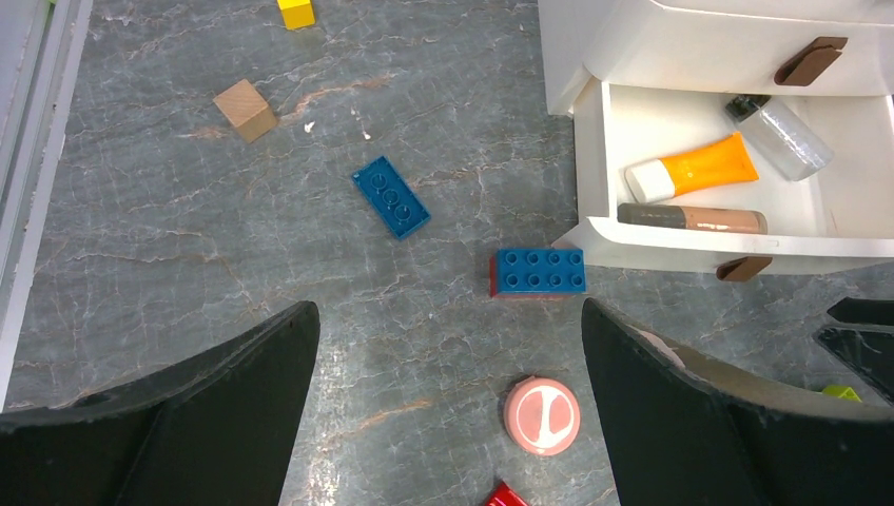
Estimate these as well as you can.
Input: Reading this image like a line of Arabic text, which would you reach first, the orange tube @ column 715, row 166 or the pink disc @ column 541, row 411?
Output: the orange tube
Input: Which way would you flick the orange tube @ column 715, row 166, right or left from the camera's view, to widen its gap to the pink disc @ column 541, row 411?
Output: right
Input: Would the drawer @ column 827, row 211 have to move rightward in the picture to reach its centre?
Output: no
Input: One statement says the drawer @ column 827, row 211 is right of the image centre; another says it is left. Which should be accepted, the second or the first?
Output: the first
